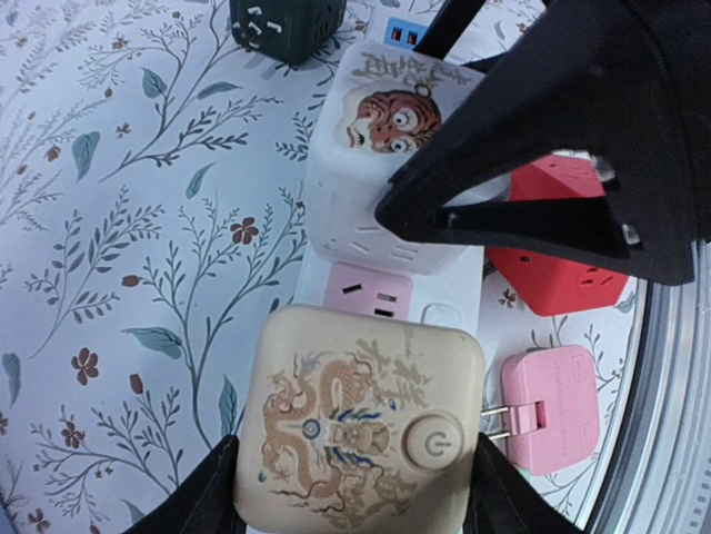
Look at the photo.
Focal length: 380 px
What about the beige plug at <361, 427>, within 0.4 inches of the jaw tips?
No.
